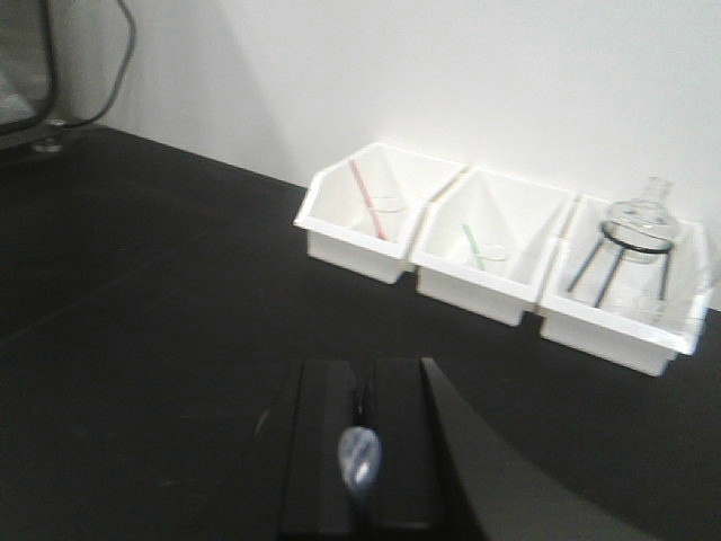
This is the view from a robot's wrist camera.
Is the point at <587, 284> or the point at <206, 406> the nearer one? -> point at <206, 406>
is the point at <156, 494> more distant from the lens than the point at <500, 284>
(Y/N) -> N
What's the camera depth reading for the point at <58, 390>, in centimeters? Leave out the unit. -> 48.9
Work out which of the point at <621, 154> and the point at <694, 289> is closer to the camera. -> point at <694, 289>
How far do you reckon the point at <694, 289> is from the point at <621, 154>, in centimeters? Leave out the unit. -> 22.0
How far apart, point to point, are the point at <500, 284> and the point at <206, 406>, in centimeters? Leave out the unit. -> 33.9
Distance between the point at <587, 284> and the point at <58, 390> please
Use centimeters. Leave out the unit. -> 60.0
